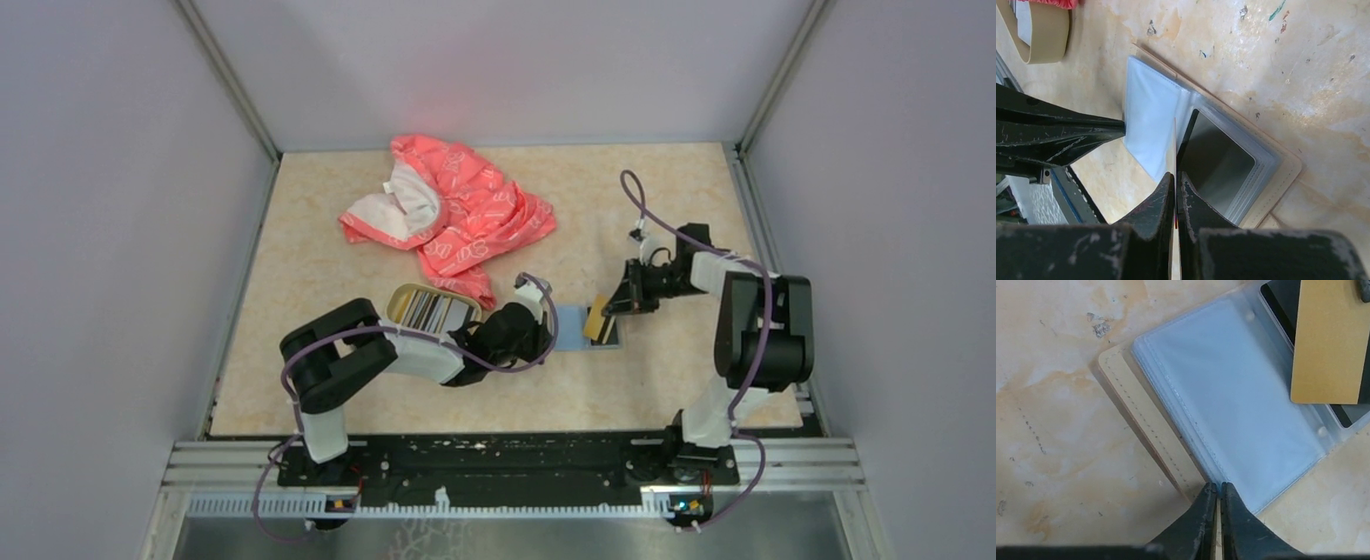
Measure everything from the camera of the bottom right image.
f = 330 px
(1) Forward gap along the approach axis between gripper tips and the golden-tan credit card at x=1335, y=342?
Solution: 6 centimeters
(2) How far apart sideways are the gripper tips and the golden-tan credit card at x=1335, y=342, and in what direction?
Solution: Right: 6 centimeters
